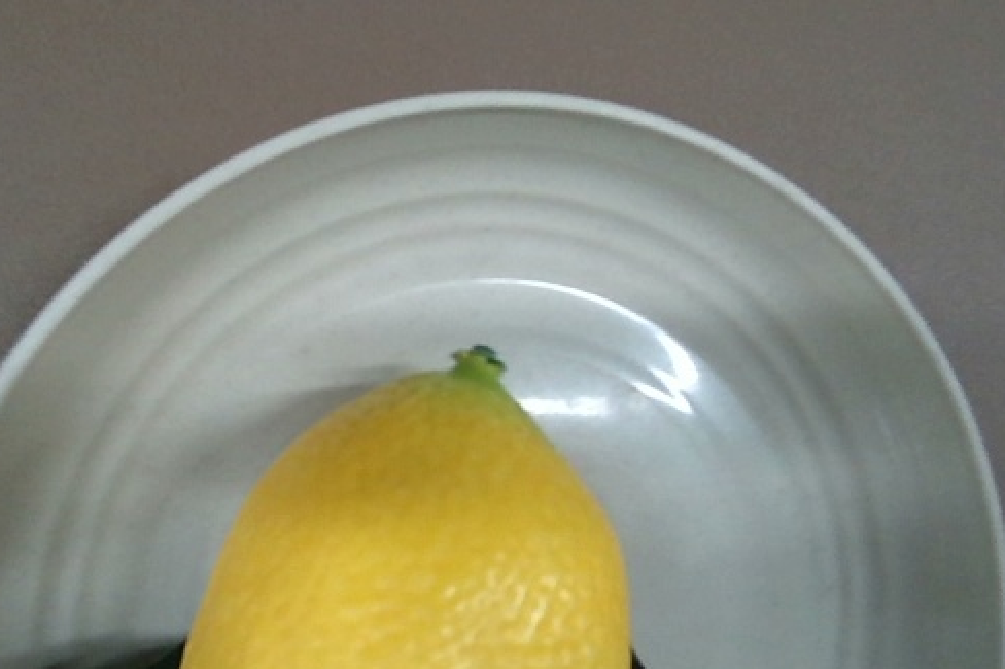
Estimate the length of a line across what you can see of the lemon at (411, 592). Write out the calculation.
Physical size ≈ 5.7 cm
Endpoints: (206, 592), (627, 592)
Apparent size = 627 − 206 = 421 px
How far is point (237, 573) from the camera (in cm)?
10.5
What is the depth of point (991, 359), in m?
0.20
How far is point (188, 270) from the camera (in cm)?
12.7
